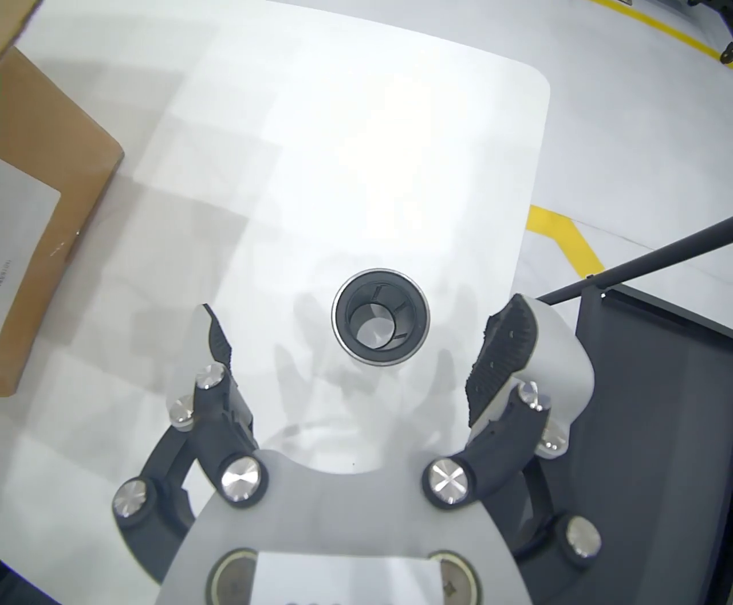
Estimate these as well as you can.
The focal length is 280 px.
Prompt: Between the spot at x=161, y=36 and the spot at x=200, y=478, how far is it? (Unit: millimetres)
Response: That's roughly 441 millimetres.

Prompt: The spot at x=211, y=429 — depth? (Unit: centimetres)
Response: 7.0 centimetres from the camera.

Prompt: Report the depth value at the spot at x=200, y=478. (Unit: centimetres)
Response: 19.3 centimetres.

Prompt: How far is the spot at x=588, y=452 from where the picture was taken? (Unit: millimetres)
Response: It's about 379 millimetres away.

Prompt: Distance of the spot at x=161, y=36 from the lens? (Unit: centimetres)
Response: About 27.7 centimetres from the camera.

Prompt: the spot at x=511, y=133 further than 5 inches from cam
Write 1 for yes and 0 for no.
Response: 1

